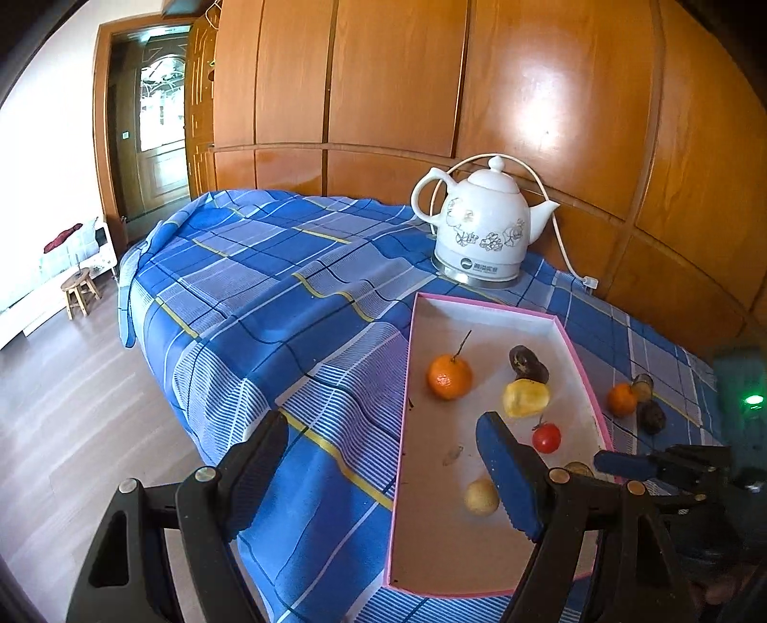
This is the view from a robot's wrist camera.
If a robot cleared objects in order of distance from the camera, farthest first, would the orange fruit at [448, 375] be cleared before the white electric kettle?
no
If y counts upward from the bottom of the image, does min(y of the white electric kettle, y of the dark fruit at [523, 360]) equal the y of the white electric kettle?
no
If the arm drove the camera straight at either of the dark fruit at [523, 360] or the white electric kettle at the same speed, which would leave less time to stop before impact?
the dark fruit
